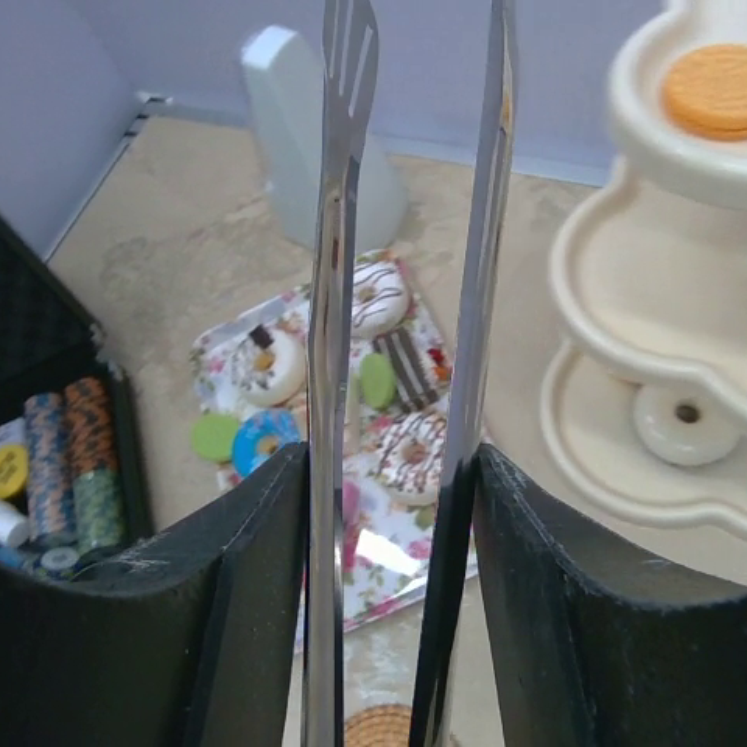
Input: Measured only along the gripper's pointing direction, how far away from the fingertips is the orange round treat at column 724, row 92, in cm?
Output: 15.4 cm
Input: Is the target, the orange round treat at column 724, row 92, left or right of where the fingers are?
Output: right
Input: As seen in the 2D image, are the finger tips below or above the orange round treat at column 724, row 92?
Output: below
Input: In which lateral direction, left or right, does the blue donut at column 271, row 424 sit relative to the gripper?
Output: left
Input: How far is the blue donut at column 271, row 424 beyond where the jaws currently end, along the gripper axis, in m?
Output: 0.205 m
